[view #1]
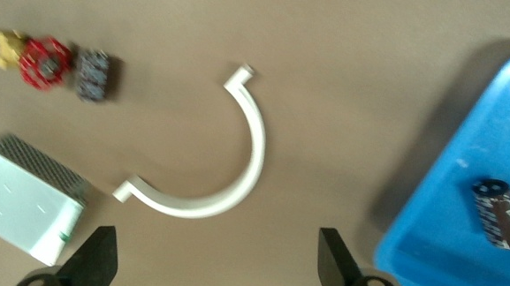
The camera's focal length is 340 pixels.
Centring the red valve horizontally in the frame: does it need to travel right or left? right
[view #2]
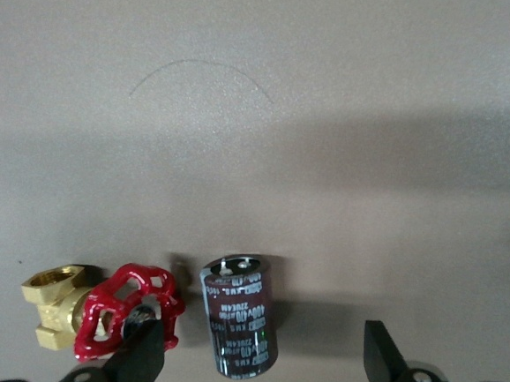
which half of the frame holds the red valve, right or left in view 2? left
